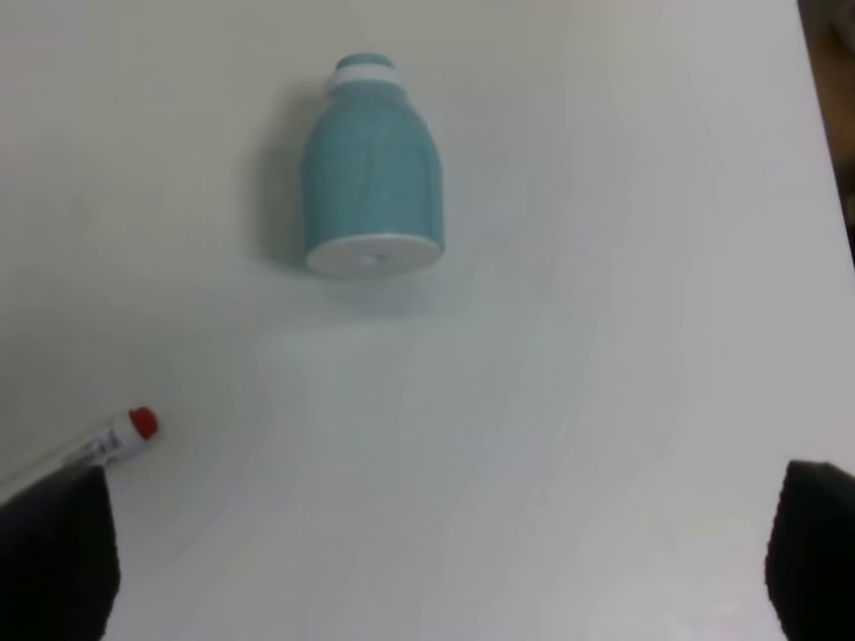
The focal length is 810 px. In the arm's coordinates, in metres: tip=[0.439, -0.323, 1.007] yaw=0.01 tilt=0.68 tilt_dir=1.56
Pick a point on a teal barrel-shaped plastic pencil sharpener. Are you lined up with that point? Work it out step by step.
Teal barrel-shaped plastic pencil sharpener: pixel (372, 166)
Going straight down, the gripper lands at: (402, 547)
Error right in the image ≈ -0.016 m
Error up in the image ≈ 0.141 m
Image right, in the arm's axes = (cos(yaw), sin(yaw)) = (cos(0.01), sin(0.01)) = (1.000, 0.010)
Image up, in the arm's axes = (-sin(yaw), cos(yaw)) = (-0.010, 1.000)
Move = error right · image right + error up · image up = -0.016 · (1.000, 0.010) + 0.141 · (-0.010, 1.000) = (-0.017, 0.141) m
Goal = tip + move = (0.439, -0.323) + (-0.017, 0.141) = (0.422, -0.182) m
Distance to move = √((-0.017)² + 0.141²) = 0.142 m
Lined up (within 0.02 m)? 0.142 ≥ 0.02, so no
